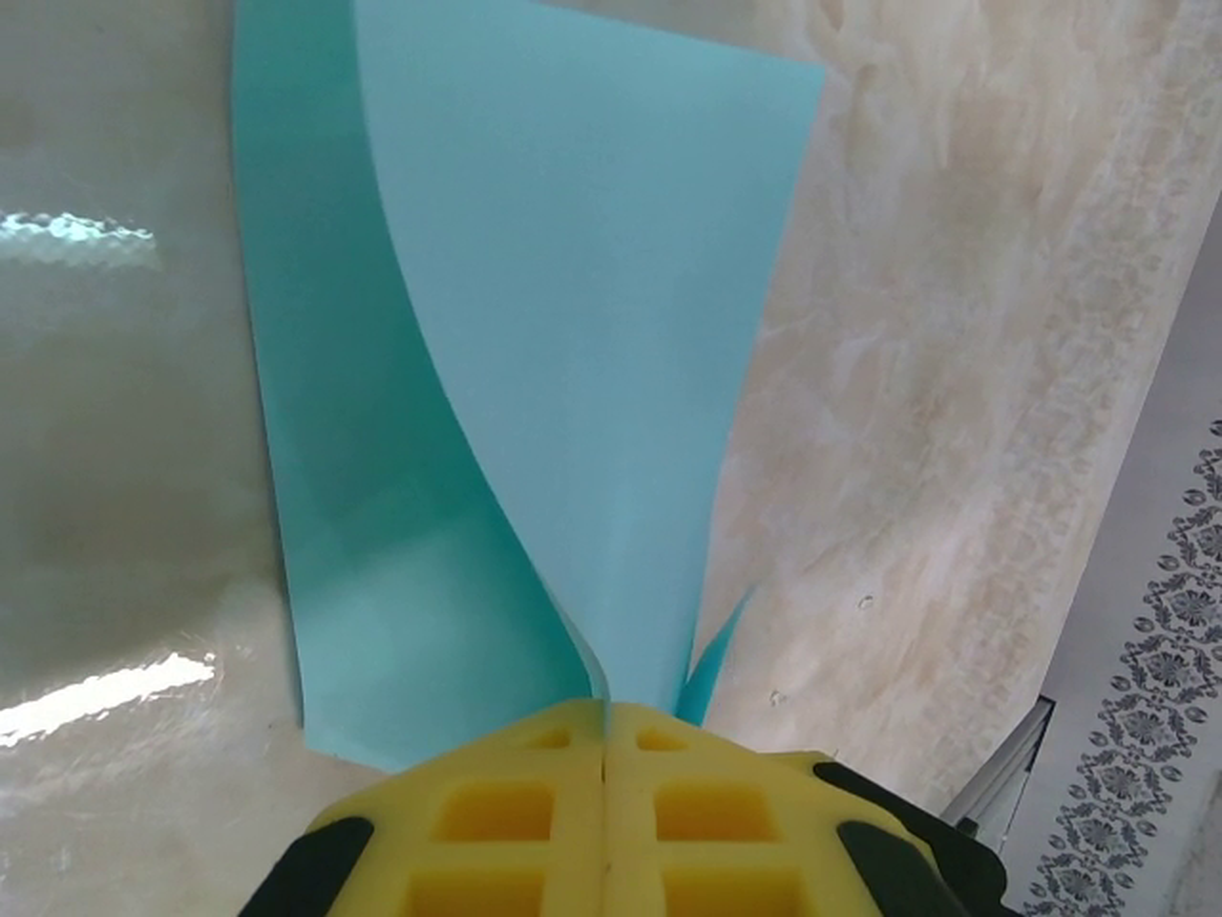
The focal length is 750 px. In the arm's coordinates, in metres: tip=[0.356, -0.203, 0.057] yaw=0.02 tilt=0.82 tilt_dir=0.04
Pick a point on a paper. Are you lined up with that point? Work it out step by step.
Paper: pixel (587, 176)
Going straight down, the gripper lands at: (418, 607)
Error right in the picture ≈ 0.038 m
Error up in the picture ≈ 0.061 m
Picture right, in the arm's axes = (cos(yaw), sin(yaw)) = (cos(0.02), sin(0.02)) = (1.000, 0.020)
Picture up, in the arm's axes = (-sin(yaw), cos(yaw)) = (-0.020, 1.000)
Move = error right * picture right + error up * picture up = 0.038 * (1.000, 0.020) + 0.061 * (-0.020, 1.000) = (0.037, 0.062) m
Goal = tip + move = (0.356, -0.203) + (0.037, 0.062) = (0.393, -0.141) m
Length of the move = sqrt(0.037^2 + 0.062^2) = 0.072 m
Lined up (within 0.02 m)? 0.072 >= 0.02, so no
